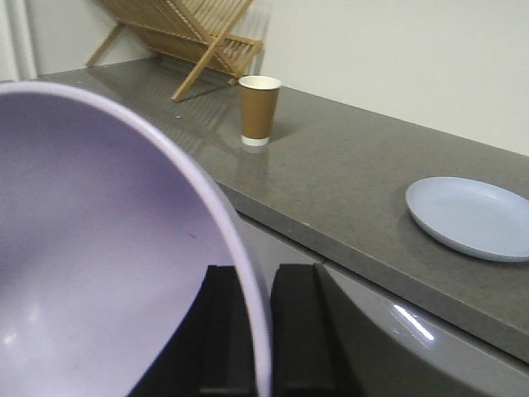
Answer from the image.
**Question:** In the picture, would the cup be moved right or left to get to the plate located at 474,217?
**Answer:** right

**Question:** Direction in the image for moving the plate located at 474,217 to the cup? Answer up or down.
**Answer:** up

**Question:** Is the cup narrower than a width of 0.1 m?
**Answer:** Yes

